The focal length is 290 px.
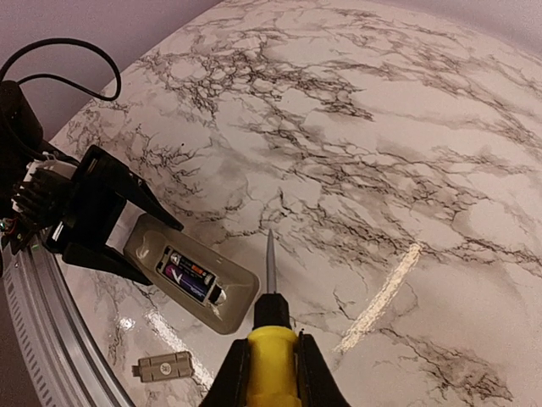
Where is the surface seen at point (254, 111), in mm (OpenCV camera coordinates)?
(-13, -114, 361)

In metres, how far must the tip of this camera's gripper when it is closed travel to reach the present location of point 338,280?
0.147

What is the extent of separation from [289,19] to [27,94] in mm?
587

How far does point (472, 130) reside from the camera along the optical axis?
10.39 inches

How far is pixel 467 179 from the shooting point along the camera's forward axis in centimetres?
23.9

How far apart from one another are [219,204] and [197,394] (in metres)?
0.185

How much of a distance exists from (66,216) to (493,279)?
1.182ft

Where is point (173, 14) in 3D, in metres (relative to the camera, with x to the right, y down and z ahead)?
(-0.243, -0.498, 0.646)

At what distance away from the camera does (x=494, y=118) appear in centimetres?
26.3

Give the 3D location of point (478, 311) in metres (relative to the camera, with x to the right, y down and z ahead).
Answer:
(0.172, 0.088, 0.180)

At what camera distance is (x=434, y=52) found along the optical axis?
345mm

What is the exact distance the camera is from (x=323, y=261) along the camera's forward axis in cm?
24.0

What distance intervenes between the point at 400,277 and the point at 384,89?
9.18 inches

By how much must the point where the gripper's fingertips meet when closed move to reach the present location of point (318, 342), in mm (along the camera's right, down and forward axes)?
(40, 58, 113)

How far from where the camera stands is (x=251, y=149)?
1.074ft

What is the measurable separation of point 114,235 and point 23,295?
198mm

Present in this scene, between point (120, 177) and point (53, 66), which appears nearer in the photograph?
point (120, 177)

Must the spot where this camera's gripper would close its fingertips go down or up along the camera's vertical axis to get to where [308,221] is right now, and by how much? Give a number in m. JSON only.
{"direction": "up", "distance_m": 0.033}

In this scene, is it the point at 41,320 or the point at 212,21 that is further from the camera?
the point at 212,21

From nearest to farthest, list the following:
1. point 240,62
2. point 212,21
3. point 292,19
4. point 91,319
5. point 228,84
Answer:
point 91,319
point 228,84
point 240,62
point 292,19
point 212,21

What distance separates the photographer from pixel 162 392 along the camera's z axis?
21.1 centimetres

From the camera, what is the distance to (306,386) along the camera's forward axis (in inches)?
2.53

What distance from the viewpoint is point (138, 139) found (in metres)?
0.399

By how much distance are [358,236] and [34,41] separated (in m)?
0.711

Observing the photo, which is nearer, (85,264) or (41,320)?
(85,264)

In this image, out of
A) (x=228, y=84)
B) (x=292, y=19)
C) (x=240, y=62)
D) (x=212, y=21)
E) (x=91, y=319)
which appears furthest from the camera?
(x=212, y=21)

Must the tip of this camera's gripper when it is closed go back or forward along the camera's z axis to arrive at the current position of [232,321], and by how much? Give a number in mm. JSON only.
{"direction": "forward", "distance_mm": 87}
